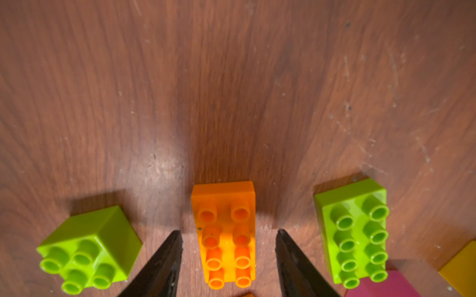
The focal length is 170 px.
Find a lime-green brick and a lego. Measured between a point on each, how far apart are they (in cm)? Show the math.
Lime-green brick: at (351, 207), depth: about 8.6 cm
Lego: at (223, 207), depth: about 7.9 cm
Offset in the image plane: about 6.5 cm
Depth offset = 8.6 - 7.9 = 0.7 cm
Total distance = sqrt(offset in the image plane^2 + depth offset^2) = sqrt(6.5^2 + 0.7^2) = 6.5 cm
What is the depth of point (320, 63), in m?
0.07
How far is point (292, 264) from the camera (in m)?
0.07
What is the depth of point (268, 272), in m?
0.12
